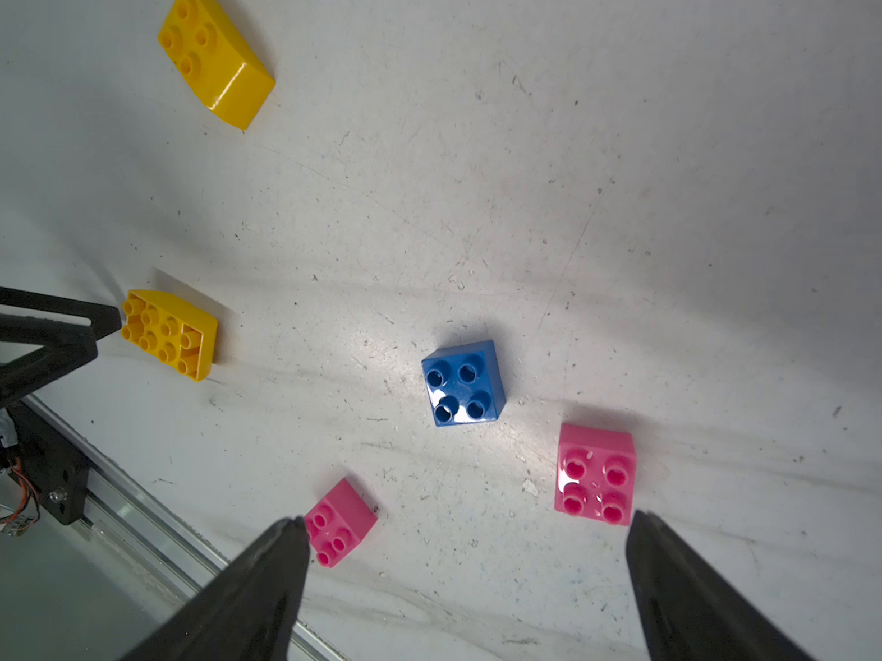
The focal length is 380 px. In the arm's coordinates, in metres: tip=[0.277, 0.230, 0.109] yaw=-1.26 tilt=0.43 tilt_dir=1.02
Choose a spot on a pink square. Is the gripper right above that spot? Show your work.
Pink square: at (596, 475)
Going straight down, the gripper lands at: (522, 405)
Error right in the picture ~ 0.036 m
Error up in the picture ~ -0.020 m
Picture right, in the arm's axes = (cos(yaw), sin(yaw)) = (cos(-1.26), sin(-1.26)) = (0.306, -0.952)
Picture up, in the arm's axes = (-sin(yaw), cos(yaw)) = (0.952, 0.306)
Move = error right * picture right + error up * picture up = 0.036 * (0.306, -0.952) + (-0.020) * (0.952, 0.306) = (-0.008, -0.040) m
Target = tip + move = (0.277, 0.230) + (-0.008, -0.040) = (0.269, 0.190) m
Distance to move = sqrt((-0.008)**2 + (-0.040)**2) = 0.041 m
Lined up (within 0.02 m)? 0.041 >= 0.02, so no
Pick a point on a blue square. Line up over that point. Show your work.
Blue square: at (464, 383)
Going straight down, the gripper lands at: (522, 405)
Error right in the picture ~ -0.024 m
Error up in the picture ~ 0.015 m
Picture right, in the arm's axes = (cos(yaw), sin(yaw)) = (cos(-1.26), sin(-1.26)) = (0.306, -0.952)
Picture up, in the arm's axes = (-sin(yaw), cos(yaw)) = (0.952, 0.306)
Move = error right * picture right + error up * picture up = -0.024 * (0.306, -0.952) + 0.015 * (0.952, 0.306) = (0.007, 0.027) m
Target = tip + move = (0.277, 0.230) + (0.007, 0.027) = (0.284, 0.257) m
Distance to move = sqrt(0.007**2 + 0.027**2) = 0.028 m
Already lined up (within 0.02 m)? 0.028 >= 0.02, so no
